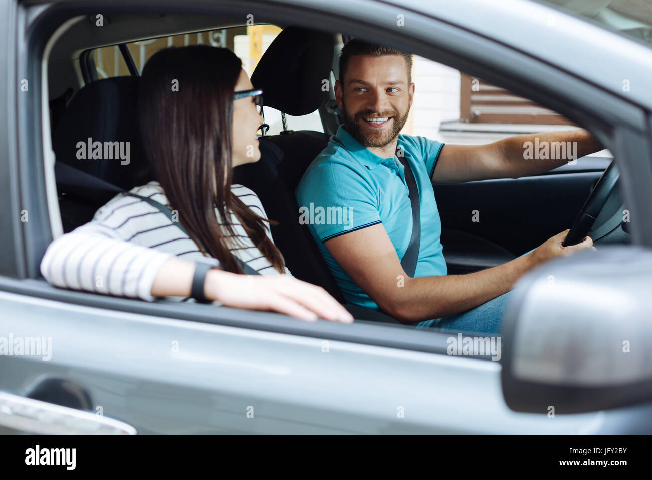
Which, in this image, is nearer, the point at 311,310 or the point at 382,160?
the point at 311,310

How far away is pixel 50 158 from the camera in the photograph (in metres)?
1.20

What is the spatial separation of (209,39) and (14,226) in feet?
5.82

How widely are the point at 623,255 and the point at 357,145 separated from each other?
1.25m

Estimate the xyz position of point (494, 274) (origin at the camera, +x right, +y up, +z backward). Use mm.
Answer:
(466, -95, -1722)

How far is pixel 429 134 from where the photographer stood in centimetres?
761

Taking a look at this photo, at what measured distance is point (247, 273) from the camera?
58.1 inches

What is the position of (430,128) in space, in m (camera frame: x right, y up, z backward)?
(1.27, 1.36, -7.62)

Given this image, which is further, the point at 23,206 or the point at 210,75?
the point at 210,75

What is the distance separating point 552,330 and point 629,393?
123mm

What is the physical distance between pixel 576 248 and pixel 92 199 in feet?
3.85

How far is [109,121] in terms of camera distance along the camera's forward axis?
1.43 meters

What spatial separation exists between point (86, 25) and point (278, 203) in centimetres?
73

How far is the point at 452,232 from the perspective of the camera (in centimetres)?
291

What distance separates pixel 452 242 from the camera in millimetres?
2877

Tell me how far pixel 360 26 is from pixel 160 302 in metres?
0.55

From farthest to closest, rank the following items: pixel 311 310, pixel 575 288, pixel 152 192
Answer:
pixel 152 192 > pixel 311 310 > pixel 575 288

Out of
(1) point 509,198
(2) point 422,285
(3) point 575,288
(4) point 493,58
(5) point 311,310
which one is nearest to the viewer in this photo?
(3) point 575,288

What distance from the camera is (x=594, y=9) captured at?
1581 mm

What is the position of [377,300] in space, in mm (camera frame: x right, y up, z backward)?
(144, -166, -1729)

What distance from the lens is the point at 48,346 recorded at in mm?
1025

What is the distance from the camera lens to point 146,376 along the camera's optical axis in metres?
0.97
